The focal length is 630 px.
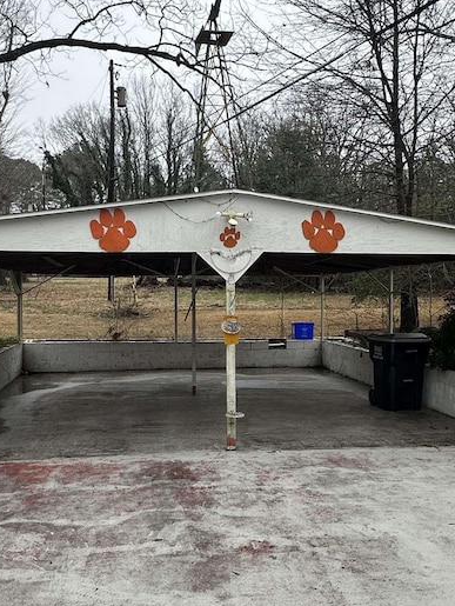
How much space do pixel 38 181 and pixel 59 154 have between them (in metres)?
2.37

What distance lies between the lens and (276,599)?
12.1ft

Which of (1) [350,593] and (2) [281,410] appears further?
(2) [281,410]

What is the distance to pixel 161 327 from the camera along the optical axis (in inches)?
621

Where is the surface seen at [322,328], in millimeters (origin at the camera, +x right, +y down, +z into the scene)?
(2332, 639, 15501)

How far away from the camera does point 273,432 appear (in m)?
8.09

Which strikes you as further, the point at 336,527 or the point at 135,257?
the point at 135,257

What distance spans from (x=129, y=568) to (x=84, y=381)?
9.06 meters

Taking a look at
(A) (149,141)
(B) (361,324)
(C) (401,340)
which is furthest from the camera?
(A) (149,141)

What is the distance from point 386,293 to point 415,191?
6.79ft

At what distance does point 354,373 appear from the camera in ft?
43.0

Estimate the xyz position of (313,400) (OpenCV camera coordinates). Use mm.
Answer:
(1432, 1636, 10549)

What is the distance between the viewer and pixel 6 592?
3.74m

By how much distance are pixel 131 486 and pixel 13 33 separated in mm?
8104

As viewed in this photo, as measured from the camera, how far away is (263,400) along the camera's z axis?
10.5m

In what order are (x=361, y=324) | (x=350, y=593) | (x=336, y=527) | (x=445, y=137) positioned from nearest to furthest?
(x=350, y=593) → (x=336, y=527) → (x=445, y=137) → (x=361, y=324)

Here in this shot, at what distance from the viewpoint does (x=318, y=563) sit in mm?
4202

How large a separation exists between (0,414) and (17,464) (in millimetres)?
3029

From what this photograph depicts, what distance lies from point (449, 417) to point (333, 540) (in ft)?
16.5

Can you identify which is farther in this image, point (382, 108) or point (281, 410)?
point (382, 108)

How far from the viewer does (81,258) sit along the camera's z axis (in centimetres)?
1031

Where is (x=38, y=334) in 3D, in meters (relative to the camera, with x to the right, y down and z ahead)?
(-4.69, 0.79, 15.42)

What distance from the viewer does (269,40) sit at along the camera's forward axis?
12628 mm
